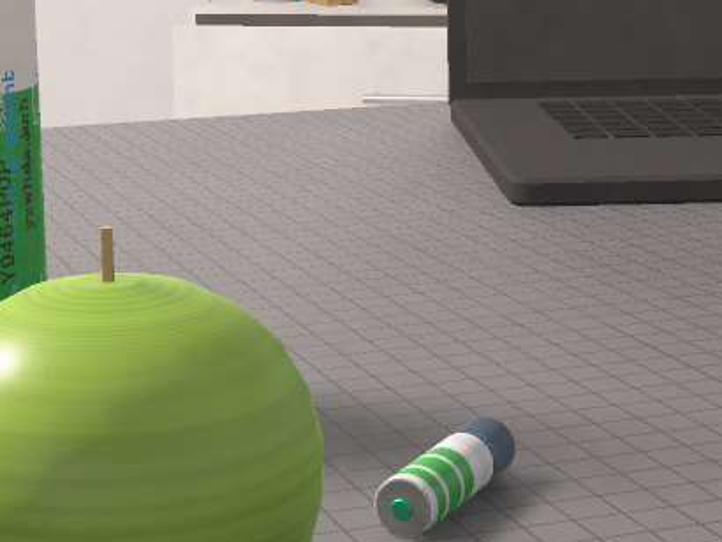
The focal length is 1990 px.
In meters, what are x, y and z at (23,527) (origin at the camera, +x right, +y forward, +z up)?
(-0.058, 0.339, -0.044)

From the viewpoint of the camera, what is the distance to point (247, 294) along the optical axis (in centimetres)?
66.6

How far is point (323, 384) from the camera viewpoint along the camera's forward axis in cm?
56.1

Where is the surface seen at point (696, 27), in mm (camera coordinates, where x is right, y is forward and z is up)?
(174, 1032, 126)

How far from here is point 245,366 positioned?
35.5 cm

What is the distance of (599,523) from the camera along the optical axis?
1.479 ft

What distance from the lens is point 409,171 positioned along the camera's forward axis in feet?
2.926

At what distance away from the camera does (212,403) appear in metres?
0.346

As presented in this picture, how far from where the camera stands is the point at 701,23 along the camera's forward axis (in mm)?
1032

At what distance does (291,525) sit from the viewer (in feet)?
1.174

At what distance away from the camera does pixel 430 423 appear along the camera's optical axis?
0.525m
